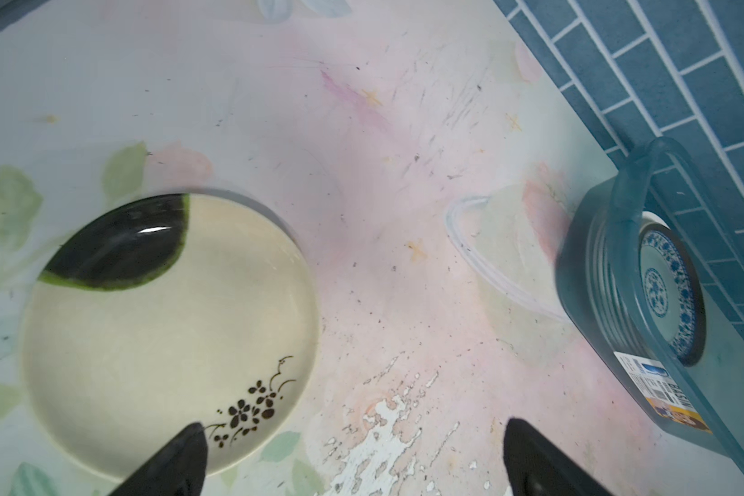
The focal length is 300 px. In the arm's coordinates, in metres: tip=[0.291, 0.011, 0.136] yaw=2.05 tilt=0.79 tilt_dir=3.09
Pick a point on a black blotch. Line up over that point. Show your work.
Black blotch: pixel (126, 247)
Spot straight below the gripper: (270, 366)
Error right in the picture ≈ -0.086 m
Error up in the picture ≈ 0.068 m
Picture right, in the arm's axes = (cos(yaw), sin(yaw)) = (cos(2.05), sin(2.05)) = (-0.461, 0.887)
Picture up, in the arm's axes = (-sin(yaw), cos(yaw)) = (-0.887, -0.461)
Move = error right × picture right + error up × picture up = -0.086 × (-0.461, 0.887) + 0.068 × (-0.887, -0.461) = (-0.021, -0.108) m
Target = tip + move = (0.291, 0.011) + (-0.021, -0.108) = (0.270, -0.097) m
Distance to move = √((-0.021)² + (-0.108)²) = 0.110 m
Lined up already (within 0.02 m)? 0.110 ≥ 0.02, so no
